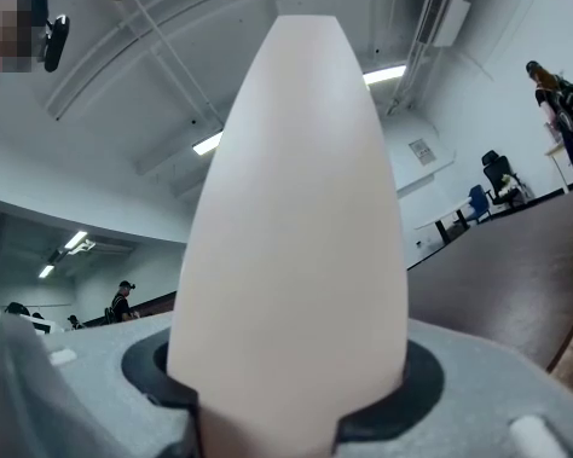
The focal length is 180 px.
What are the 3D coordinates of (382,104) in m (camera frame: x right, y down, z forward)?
(2.015, -2.514, 3.032)

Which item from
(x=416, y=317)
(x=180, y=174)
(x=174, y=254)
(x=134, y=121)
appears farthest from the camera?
(x=174, y=254)

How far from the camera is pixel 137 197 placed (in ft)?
7.624

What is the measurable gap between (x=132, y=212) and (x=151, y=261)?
2173 mm

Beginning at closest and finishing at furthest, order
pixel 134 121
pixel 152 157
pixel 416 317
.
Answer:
1. pixel 416 317
2. pixel 134 121
3. pixel 152 157

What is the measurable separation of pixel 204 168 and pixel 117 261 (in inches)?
151.36

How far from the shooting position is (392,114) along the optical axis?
3396mm

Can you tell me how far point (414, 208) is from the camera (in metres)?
3.187

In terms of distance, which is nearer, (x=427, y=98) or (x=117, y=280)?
(x=427, y=98)

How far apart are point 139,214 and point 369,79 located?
156.98 inches

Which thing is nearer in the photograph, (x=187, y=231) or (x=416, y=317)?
(x=416, y=317)

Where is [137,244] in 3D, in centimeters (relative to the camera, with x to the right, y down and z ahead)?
(-387.3, 47.8, 393.0)

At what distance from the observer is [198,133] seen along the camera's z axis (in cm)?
246.3

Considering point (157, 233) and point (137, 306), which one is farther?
point (137, 306)

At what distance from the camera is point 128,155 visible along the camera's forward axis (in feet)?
7.420

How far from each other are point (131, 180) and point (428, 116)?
19.828ft

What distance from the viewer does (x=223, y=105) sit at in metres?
2.320

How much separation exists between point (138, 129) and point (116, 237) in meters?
1.608

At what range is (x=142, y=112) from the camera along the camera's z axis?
1798mm

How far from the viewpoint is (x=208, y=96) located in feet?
6.788

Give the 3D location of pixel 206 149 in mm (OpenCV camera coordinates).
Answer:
(-1106, -1091, 2230)

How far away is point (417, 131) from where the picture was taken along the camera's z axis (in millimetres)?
3278

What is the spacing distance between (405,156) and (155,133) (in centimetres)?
465.6
